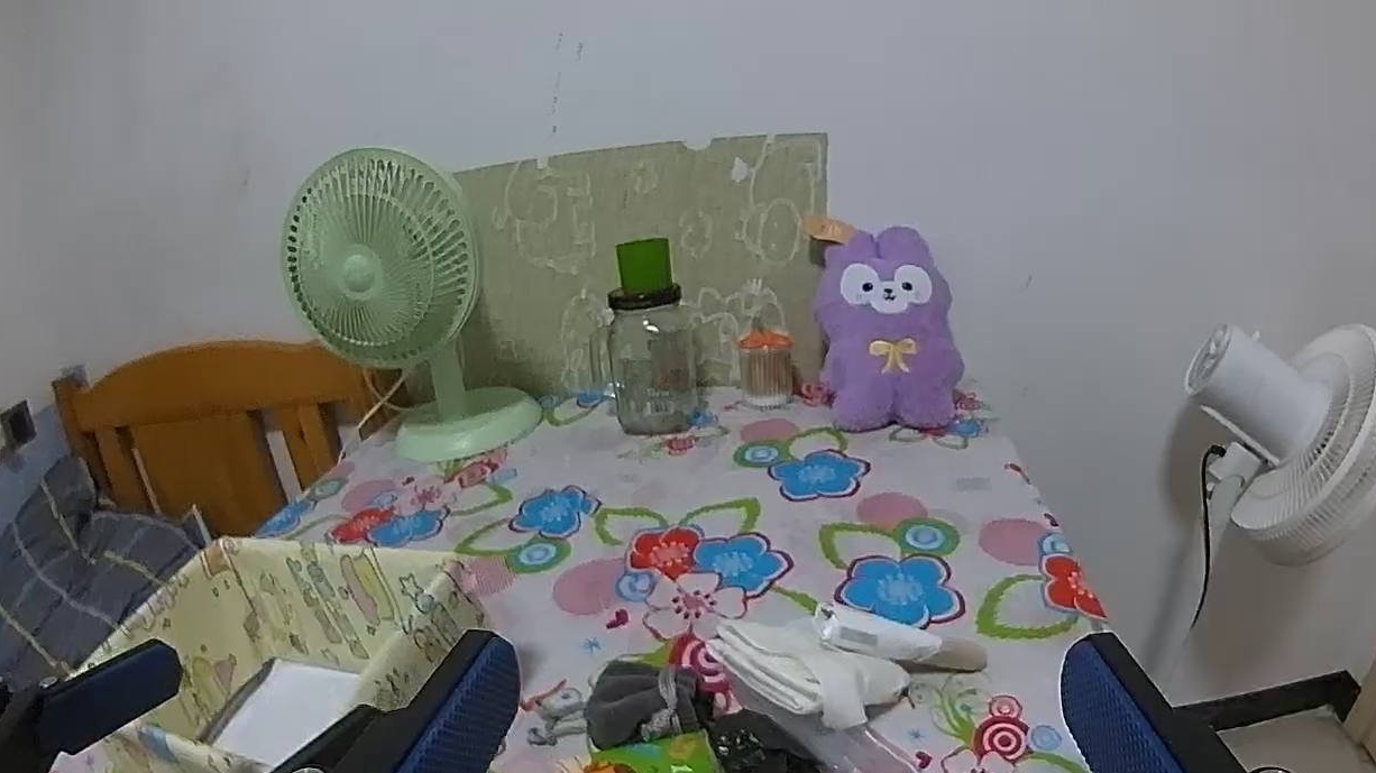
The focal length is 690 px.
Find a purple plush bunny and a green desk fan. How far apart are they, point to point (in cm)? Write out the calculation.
Purple plush bunny: at (884, 296), depth ≈ 65.6 cm
Green desk fan: at (379, 251), depth ≈ 51.8 cm
Difference across the image ≈ 45.5 cm
Depth difference = 65.6 − 51.8 = 13.8 cm
Straight-line distance = √(difference across the image² + depth difference²) = √(45.5² + 13.8²) = 47.5 cm
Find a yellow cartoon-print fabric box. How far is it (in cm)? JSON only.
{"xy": [255, 600], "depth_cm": 32.5}
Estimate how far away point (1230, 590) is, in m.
0.930
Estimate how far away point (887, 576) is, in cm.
44.3
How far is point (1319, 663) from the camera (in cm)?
100.0
